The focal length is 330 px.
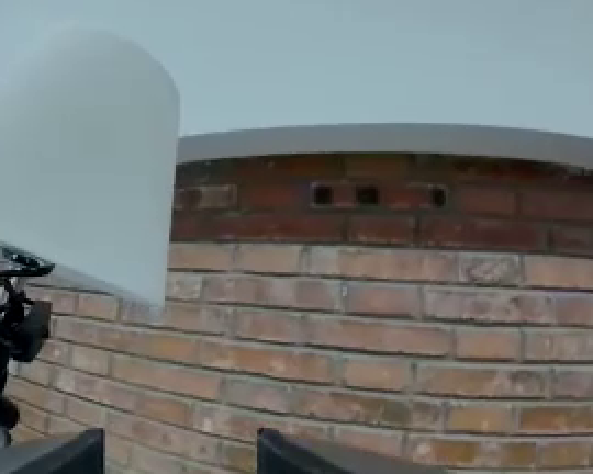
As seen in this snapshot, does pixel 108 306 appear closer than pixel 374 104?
No

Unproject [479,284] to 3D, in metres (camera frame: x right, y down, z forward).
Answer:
(0.296, 0.070, 0.536)

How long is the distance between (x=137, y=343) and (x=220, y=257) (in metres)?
0.23

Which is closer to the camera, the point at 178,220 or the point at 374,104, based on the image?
the point at 374,104

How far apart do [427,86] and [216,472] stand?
0.69 meters

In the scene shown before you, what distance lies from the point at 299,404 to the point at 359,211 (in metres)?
0.33

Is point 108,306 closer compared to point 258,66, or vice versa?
point 258,66

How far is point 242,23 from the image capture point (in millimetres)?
509

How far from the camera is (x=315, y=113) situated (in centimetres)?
46.5

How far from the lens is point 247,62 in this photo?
1.611 ft

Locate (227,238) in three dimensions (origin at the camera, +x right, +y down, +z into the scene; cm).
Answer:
(-12.1, 0.1, 58.7)

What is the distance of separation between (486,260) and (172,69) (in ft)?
1.96

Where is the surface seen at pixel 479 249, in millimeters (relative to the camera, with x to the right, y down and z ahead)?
(299, 16, 547)

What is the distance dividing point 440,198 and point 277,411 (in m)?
0.44

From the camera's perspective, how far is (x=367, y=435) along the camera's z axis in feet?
1.63

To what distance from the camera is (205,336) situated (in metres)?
0.55

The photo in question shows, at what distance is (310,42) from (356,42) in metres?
0.07

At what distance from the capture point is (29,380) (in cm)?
55.4

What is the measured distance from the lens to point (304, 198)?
1.933 feet

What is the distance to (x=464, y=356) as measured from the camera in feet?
1.69

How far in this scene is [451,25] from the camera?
476 mm
